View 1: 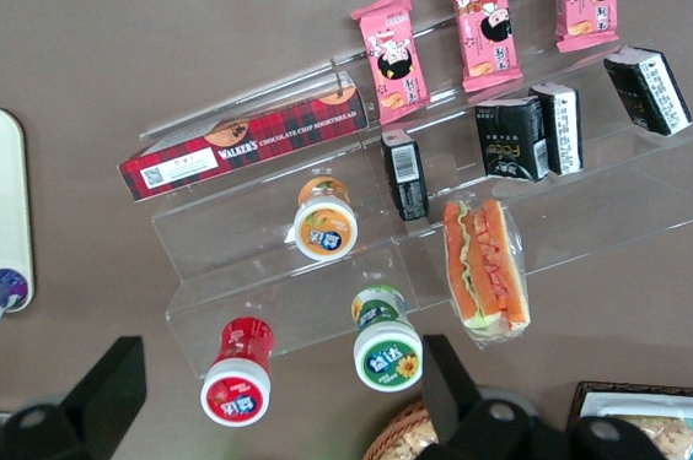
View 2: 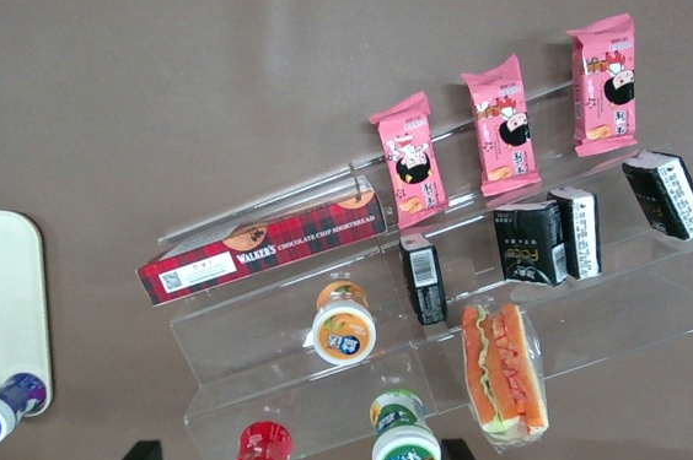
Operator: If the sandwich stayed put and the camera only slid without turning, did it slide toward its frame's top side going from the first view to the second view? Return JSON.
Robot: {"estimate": "yes"}
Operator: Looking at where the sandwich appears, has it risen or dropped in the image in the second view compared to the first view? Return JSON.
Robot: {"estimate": "dropped"}
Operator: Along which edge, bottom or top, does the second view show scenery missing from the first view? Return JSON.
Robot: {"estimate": "top"}
